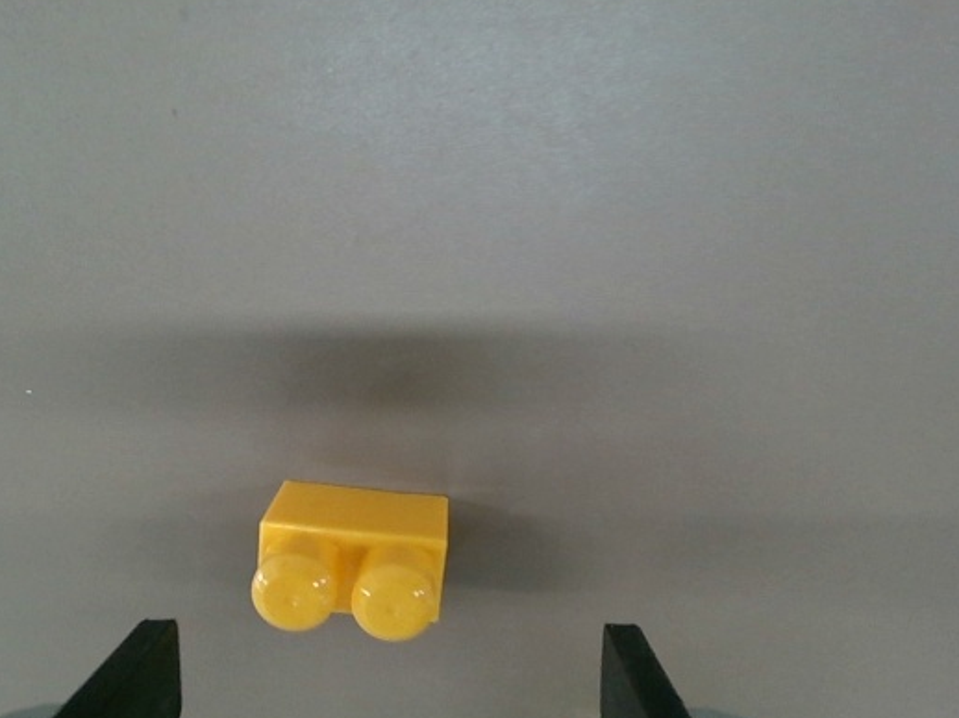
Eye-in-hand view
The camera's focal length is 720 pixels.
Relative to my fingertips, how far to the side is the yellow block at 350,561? left by 0.019 m
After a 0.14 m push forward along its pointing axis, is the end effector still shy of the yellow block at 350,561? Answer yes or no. no
